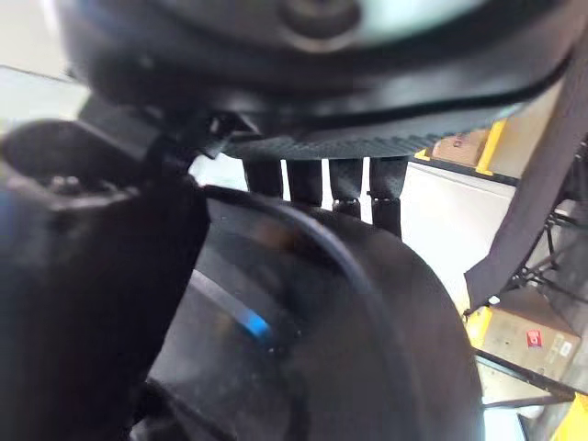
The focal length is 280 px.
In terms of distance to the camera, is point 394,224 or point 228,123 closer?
point 228,123

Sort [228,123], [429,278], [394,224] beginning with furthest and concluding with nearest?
1. [394,224]
2. [429,278]
3. [228,123]

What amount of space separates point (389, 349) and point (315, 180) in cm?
8.4

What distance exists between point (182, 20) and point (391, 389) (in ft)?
0.262

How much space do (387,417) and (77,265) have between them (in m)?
0.096

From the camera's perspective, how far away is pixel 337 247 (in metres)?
0.069

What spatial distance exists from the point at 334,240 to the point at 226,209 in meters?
0.035

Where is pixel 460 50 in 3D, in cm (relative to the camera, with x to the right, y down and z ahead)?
(2.4, -2.6, 4.1)

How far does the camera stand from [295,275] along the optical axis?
0.105m

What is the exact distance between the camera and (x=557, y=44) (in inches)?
1.63

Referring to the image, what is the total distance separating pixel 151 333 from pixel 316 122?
0.061 meters

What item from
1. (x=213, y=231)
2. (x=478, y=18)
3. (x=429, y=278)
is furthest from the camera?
(x=213, y=231)

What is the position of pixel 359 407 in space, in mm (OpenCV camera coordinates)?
(21, 65, 99)

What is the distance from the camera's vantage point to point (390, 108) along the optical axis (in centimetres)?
5.1

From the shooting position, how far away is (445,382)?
0.067 m

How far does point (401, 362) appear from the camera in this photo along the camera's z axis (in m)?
0.062

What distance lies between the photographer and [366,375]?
9.4 cm

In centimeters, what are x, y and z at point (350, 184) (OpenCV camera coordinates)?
(2.4, -2.0, 13.4)

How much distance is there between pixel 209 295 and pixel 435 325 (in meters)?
0.088

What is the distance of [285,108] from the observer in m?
0.052

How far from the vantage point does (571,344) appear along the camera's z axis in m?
1.310

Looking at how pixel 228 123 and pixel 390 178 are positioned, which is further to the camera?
pixel 390 178

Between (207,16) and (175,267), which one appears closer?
(207,16)
